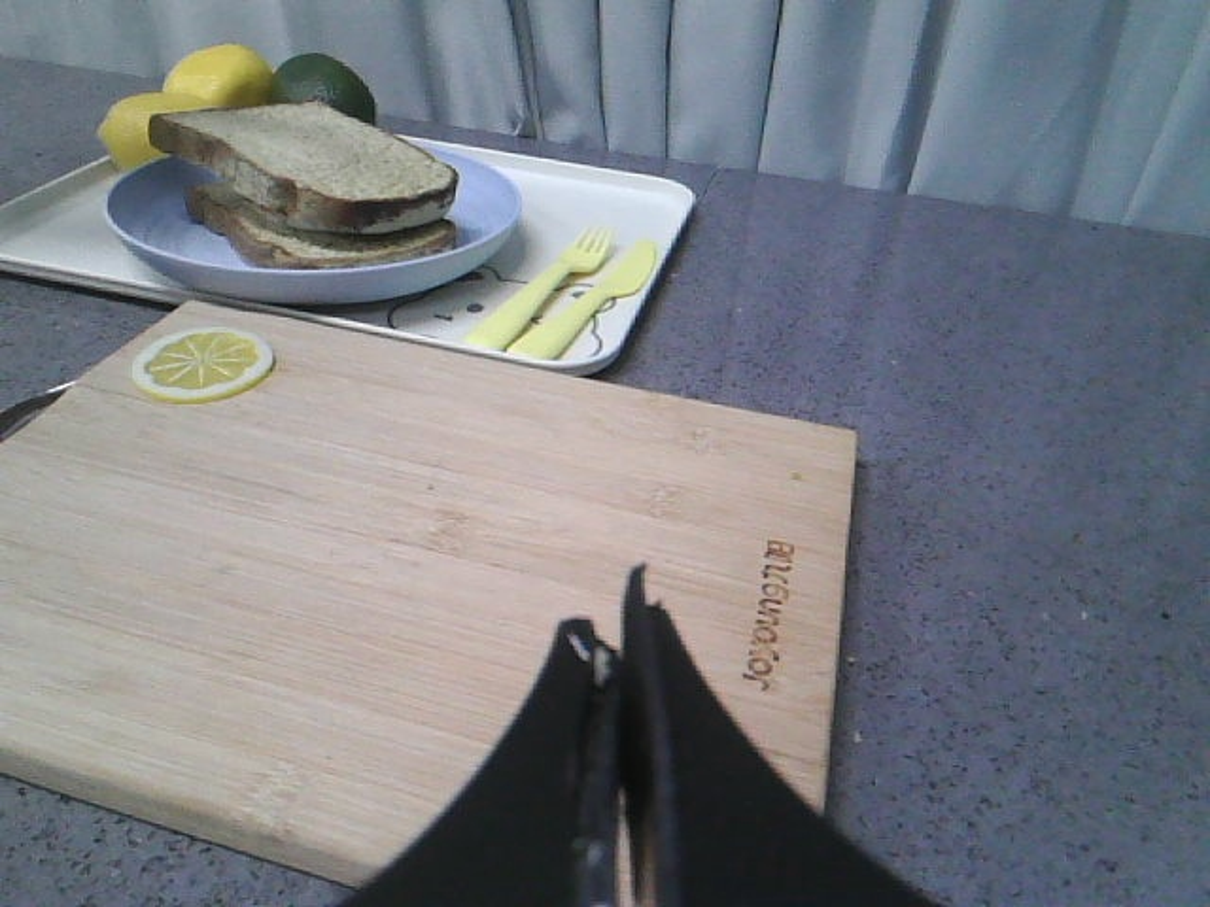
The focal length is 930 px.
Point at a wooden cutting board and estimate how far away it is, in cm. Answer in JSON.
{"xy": [288, 594], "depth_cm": 31.1}
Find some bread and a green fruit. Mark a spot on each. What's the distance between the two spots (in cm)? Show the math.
Bread: pixel (322, 169), depth ≈ 48.9 cm
Green fruit: pixel (309, 76), depth ≈ 62.8 cm
Gap in the image plane ≈ 11.2 cm
Depth gap = 62.8 - 48.9 = 13.9 cm
Straight-line distance = √(gap in the image plane² + depth gap²) = √(11.2² + 13.9²) = 17.9 cm
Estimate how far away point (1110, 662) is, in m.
0.331
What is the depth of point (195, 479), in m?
0.356
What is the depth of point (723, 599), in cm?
31.9
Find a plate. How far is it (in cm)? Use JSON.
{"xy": [148, 218], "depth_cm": 53.1}
